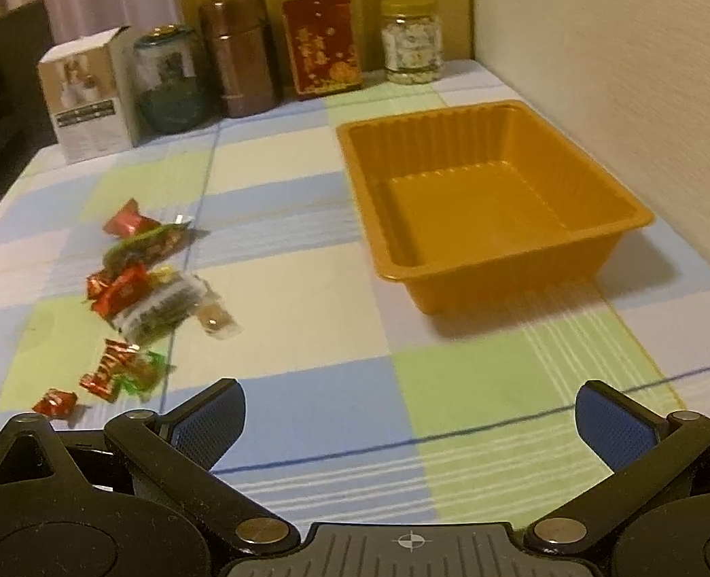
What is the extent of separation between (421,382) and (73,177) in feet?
2.138

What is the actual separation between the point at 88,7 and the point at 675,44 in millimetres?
1703

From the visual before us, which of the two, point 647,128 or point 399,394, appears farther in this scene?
point 647,128

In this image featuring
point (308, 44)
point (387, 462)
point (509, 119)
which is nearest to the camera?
point (387, 462)

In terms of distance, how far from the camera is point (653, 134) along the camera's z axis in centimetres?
42.0

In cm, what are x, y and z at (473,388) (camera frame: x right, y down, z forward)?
(7.8, 6.7, 32.6)

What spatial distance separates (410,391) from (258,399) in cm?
10.6

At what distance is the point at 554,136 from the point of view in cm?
45.4

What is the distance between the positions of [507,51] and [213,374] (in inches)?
26.00

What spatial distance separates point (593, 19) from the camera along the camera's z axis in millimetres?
465

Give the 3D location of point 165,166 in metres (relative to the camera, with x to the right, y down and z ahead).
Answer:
(-0.273, -0.170, 0.677)

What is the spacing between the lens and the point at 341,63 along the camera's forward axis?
0.749 m

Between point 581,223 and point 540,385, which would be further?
point 581,223

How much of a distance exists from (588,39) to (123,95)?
66.5 cm

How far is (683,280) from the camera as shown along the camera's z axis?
364mm

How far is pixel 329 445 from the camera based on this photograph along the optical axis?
1.022 feet

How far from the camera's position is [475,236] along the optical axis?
454 mm

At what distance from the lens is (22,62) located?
2.740ft

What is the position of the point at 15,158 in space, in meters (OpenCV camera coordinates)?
(-0.736, -0.263, 0.887)

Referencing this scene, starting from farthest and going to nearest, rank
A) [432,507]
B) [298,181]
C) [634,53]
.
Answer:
[298,181] > [634,53] > [432,507]

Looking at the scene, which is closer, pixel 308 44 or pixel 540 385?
pixel 540 385

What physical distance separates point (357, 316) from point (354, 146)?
8.35 inches

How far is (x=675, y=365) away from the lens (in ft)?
0.999
